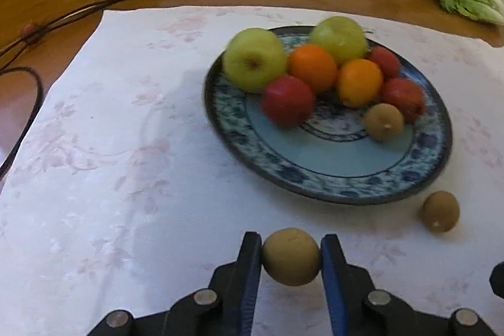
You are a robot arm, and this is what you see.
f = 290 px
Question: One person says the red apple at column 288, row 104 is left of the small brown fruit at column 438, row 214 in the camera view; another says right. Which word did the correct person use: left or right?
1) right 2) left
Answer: 2) left

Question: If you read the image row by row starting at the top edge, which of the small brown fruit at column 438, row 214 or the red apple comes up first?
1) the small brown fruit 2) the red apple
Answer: 2) the red apple

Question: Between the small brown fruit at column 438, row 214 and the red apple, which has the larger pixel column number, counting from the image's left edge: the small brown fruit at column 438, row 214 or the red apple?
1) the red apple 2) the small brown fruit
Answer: 2) the small brown fruit

